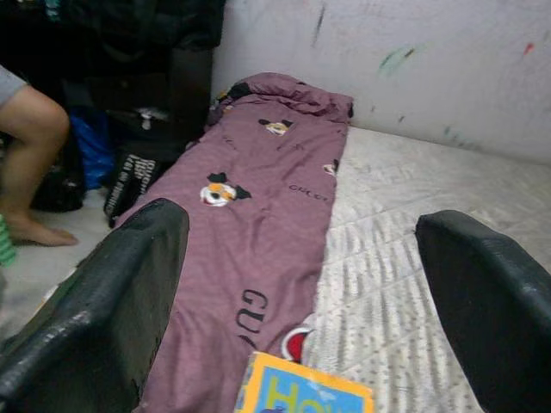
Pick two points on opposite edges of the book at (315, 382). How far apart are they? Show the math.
Actual size ≈ 15.0 cm
Endpoints: (243, 382), (356, 382)
Size in the image = 356 − 243 = 113 px
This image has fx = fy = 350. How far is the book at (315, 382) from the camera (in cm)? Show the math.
Depth = focal length × actual size / size in the image = 350 × 15.0 / 113 = 46.5 cm
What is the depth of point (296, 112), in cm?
132.9
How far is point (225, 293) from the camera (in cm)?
54.9
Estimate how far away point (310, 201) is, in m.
0.834
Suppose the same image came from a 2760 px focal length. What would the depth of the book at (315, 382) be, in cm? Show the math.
Depth = focal length × actual size / size in the image = 2760 × 15.0 / 113 = 366.4 cm
